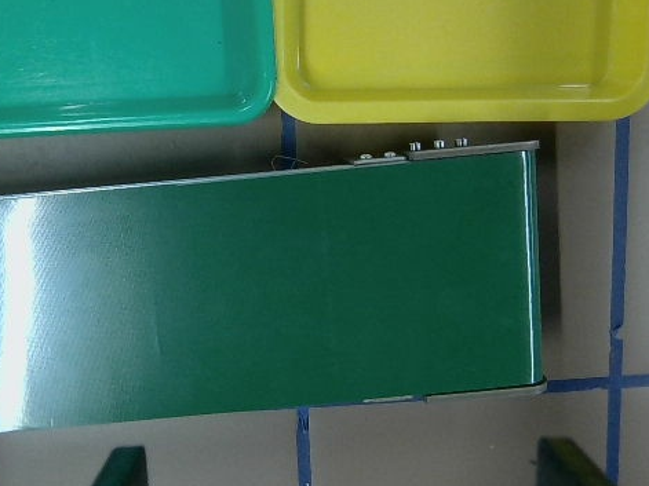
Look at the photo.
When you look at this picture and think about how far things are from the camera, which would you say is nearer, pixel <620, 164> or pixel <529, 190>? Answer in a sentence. The nearer one is pixel <529, 190>.
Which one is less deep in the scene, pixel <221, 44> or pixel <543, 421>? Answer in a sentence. It's pixel <221, 44>.
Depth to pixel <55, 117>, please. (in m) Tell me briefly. 0.416 metres or so.
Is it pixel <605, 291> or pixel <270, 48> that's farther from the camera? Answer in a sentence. My answer is pixel <605, 291>.
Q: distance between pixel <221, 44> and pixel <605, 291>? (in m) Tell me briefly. Just about 0.333 metres.
